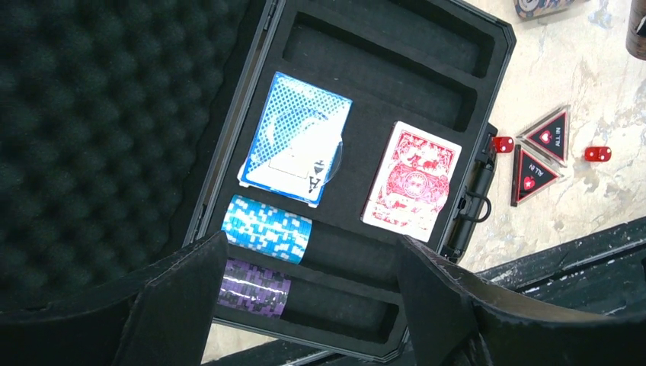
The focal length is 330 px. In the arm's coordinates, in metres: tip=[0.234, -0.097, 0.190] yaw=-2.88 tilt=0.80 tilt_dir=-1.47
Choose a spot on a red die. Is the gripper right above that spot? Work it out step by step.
Red die: pixel (597, 152)
Where the gripper would land: (292, 206)
Error right in the image ≈ 0.355 m
Error up in the image ≈ 0.052 m
Image right, in the arm's axes = (cos(yaw), sin(yaw)) = (cos(-2.88), sin(-2.88)) = (-0.966, -0.259)
Image up, in the arm's axes = (-sin(yaw), cos(yaw)) = (0.259, -0.966)
Move = error right · image right + error up · image up = 0.355 · (-0.966, -0.259) + 0.052 · (0.259, -0.966) = (-0.329, -0.142) m
Goal = tip + move = (0.234, -0.097) + (-0.329, -0.142) = (-0.095, -0.239) m
Length of the move = √((-0.329)² + (-0.142)²) = 0.358 m
Lined up (within 0.02 m)? 0.358 ≥ 0.02, so no
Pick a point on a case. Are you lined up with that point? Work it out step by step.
Case: pixel (411, 56)
Where the gripper would land: (292, 206)
Error right in the image ≈ 0.103 m
Error up in the image ≈ 0.128 m
Image right, in the arm's axes = (cos(yaw), sin(yaw)) = (cos(-2.88), sin(-2.88)) = (-0.966, -0.259)
Image up, in the arm's axes = (-sin(yaw), cos(yaw)) = (0.259, -0.966)
Move = error right · image right + error up · image up = 0.103 · (-0.966, -0.259) + 0.128 · (0.259, -0.966) = (-0.066, -0.150) m
Goal = tip + move = (0.234, -0.097) + (-0.066, -0.150) = (0.168, -0.247) m
Length of the move = √((-0.066)² + (-0.150)²) = 0.164 m
Lined up (within 0.02 m)? 0.164 ≥ 0.02, so no
